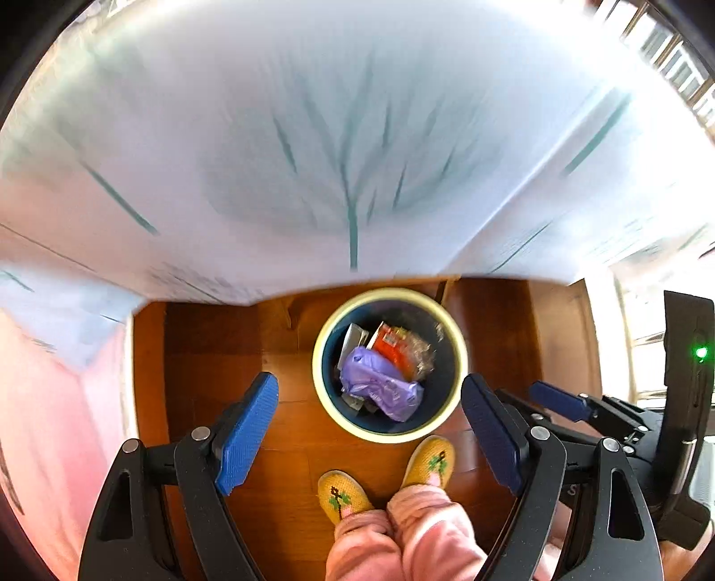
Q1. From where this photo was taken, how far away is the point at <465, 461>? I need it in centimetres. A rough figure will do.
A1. 63

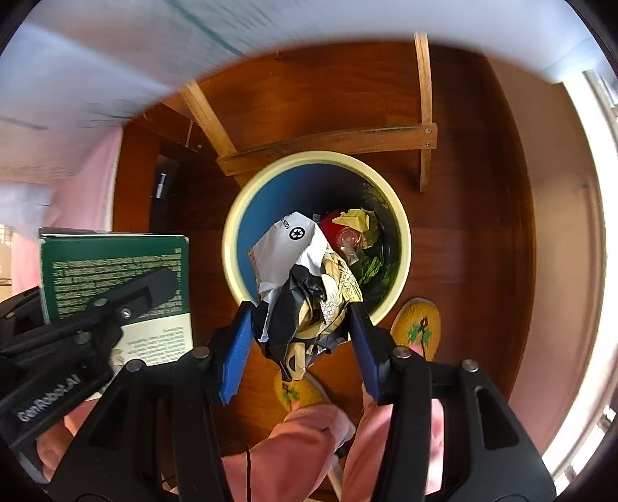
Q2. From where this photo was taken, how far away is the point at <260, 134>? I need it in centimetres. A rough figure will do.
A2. 71

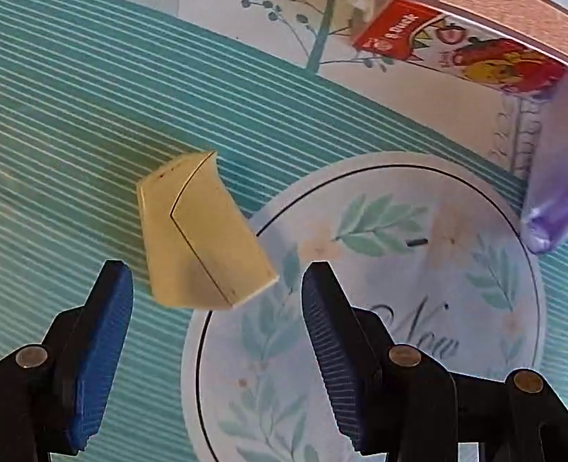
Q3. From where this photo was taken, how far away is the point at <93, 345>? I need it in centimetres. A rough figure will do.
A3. 8

